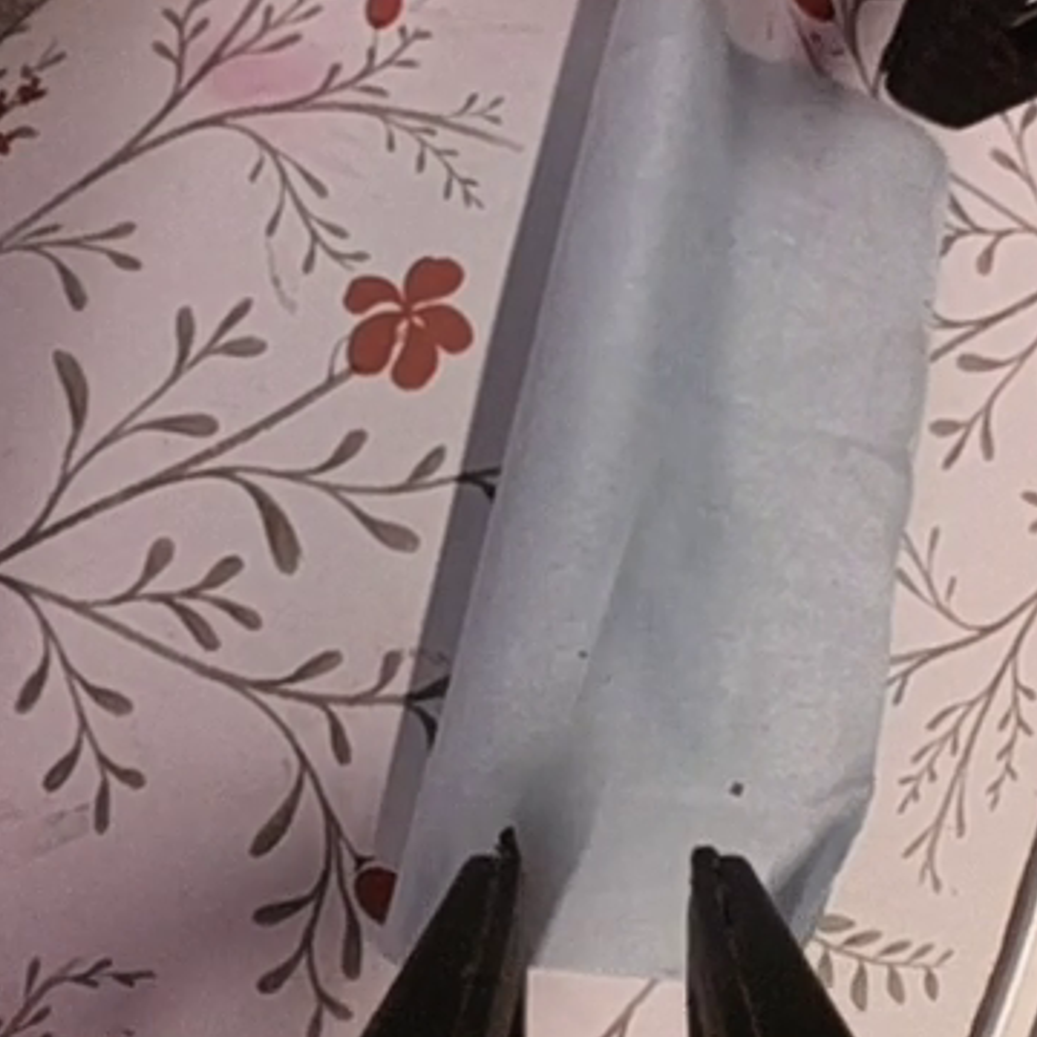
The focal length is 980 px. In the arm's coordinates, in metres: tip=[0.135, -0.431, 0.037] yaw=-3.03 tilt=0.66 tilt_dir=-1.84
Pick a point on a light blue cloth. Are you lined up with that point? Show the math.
Light blue cloth: at (675, 640)
Where the gripper would land if lowered straight down: (552, 829)
Offset right in the image: about 0.018 m
Offset up in the image: about 0.025 m
Image right, in the arm's axes = (cos(yaw), sin(yaw)) = (cos(-3.03), sin(-3.03)) = (-0.994, -0.111)
Image up, in the arm's axes = (-sin(yaw), cos(yaw)) = (0.111, -0.994)
Move = offset right * image right + offset up * image up = 0.018 * (-0.994, -0.111) + 0.025 * (0.111, -0.994) = (-0.015, -0.027) m
New position = tip + move = (0.135, -0.431) + (-0.015, -0.027) = (0.120, -0.458) m
Length of the move = sqrt((-0.015)^2 + (-0.027)^2) = 0.031 m
Lined up (within 0.02 m)? 0.031 >= 0.02, so no
